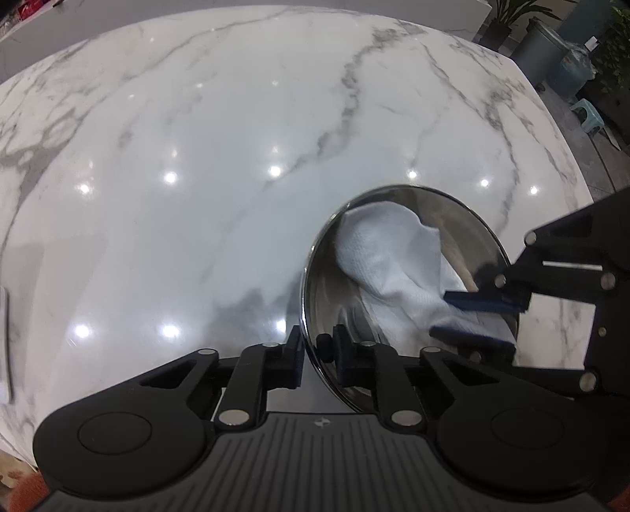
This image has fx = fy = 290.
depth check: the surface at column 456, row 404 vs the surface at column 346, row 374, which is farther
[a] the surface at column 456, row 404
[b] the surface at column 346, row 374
b
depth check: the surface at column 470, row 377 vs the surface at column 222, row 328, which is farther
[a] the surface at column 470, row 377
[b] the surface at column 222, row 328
b
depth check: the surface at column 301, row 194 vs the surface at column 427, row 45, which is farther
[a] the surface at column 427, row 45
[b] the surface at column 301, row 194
a
